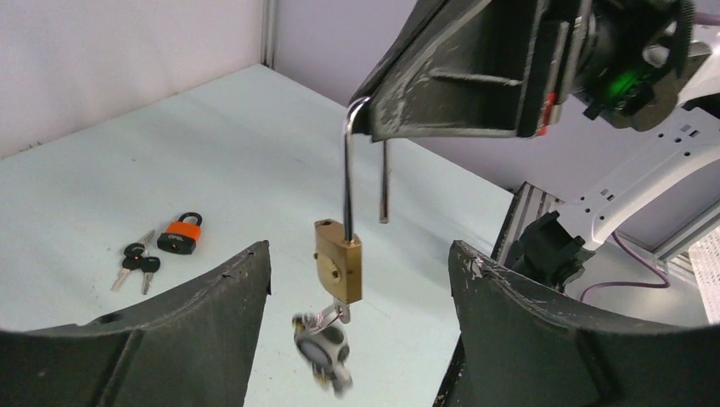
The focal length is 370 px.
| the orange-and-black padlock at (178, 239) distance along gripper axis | 20 cm |
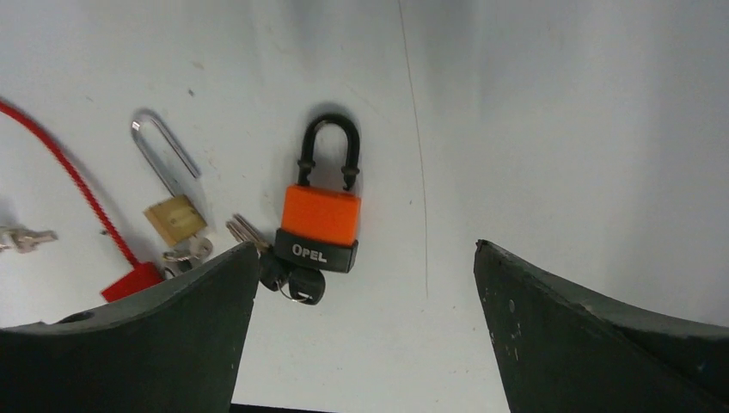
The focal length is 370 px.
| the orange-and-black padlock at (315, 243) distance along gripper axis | 3 cm |
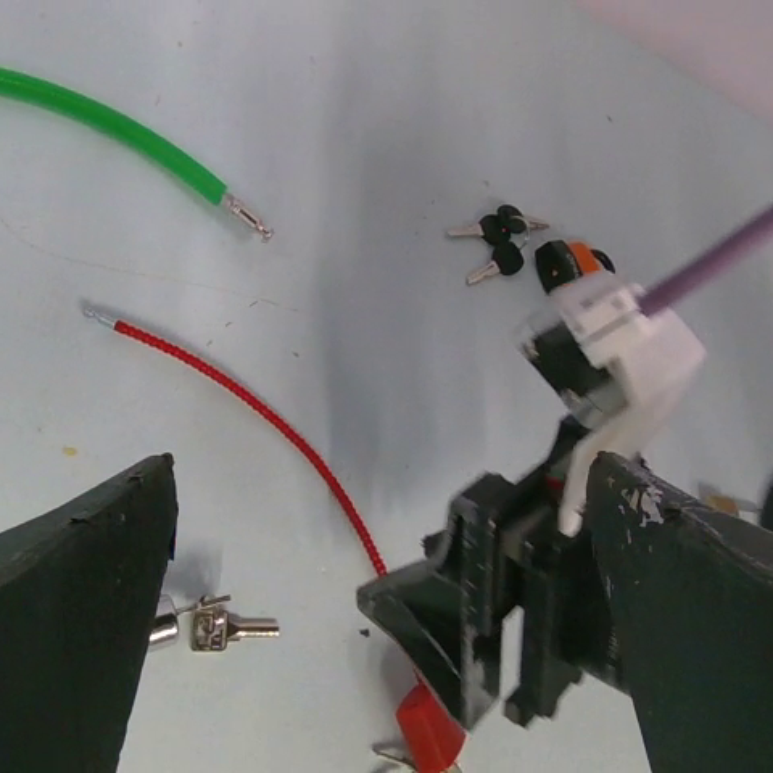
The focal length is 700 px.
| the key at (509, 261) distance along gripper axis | 29 cm |
